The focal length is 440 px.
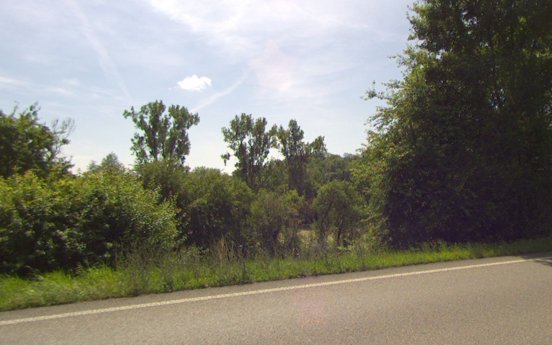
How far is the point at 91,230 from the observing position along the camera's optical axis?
759 cm

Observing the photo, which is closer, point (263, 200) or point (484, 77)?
point (484, 77)

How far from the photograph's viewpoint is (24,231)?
7378mm

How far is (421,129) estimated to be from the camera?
1238 cm

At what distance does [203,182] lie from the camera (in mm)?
30209

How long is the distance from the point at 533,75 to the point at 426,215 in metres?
5.14

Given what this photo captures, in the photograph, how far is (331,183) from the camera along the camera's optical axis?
33954mm

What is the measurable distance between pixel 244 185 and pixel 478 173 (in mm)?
22046

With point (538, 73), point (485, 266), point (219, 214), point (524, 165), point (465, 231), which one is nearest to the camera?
point (485, 266)

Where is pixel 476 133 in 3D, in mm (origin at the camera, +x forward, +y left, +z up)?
(12362, -5807, 1088)

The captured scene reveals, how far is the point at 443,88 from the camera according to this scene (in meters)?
12.9

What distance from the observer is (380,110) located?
41.7ft

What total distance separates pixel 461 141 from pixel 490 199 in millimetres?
1632

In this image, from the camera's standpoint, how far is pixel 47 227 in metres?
7.32

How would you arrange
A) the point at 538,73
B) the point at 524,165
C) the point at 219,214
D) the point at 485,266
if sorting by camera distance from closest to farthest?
1. the point at 485,266
2. the point at 524,165
3. the point at 538,73
4. the point at 219,214

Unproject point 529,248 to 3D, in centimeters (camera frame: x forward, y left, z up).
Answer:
(903, -540, -155)

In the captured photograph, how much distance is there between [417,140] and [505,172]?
2.55 m

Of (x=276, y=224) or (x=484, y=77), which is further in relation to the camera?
(x=276, y=224)

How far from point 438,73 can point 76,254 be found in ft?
31.7

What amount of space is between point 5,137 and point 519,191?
2579 cm

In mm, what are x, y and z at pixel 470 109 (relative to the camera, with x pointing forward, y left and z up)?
(12209, -5537, 1725)

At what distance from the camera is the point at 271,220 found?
32510 mm

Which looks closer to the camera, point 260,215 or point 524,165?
point 524,165
